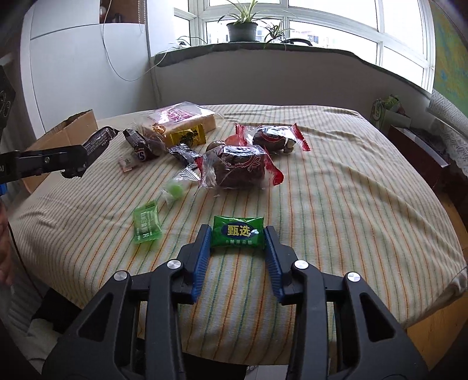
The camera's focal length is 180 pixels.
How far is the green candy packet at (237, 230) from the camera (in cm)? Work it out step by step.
True span ≈ 1.9 cm
Edges: (237, 217), (237, 245)
Apparent span = 245 − 217 = 28 px
Depth = focal length × true span ÷ apparent span = 180 × 1.9 ÷ 28 = 12.2 cm
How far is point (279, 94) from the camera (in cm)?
69.9
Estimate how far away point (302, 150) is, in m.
0.200
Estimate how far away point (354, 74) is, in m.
0.555
